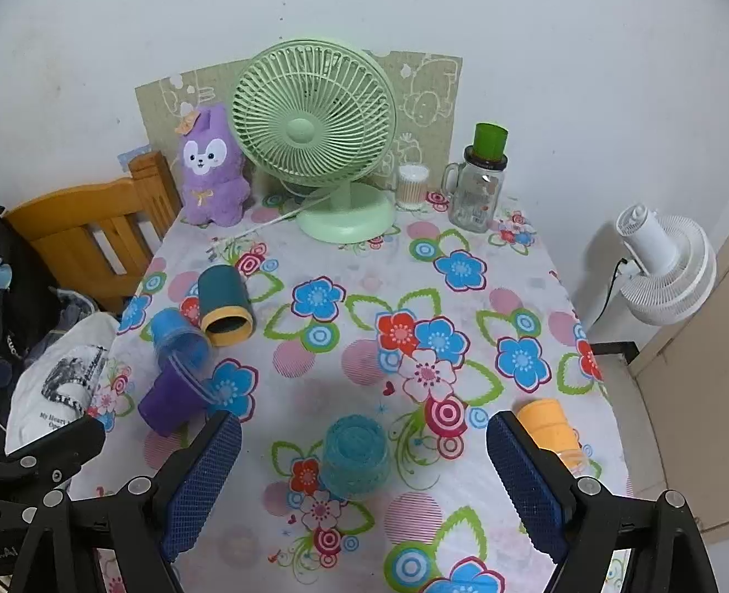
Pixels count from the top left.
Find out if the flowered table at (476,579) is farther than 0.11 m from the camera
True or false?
True
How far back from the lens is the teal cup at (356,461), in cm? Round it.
About 25 cm
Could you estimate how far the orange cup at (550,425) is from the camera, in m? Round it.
About 0.29 m
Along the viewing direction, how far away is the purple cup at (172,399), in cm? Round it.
About 31 cm
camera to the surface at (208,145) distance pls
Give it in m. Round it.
About 0.51 m
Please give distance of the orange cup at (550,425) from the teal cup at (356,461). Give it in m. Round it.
About 0.20 m
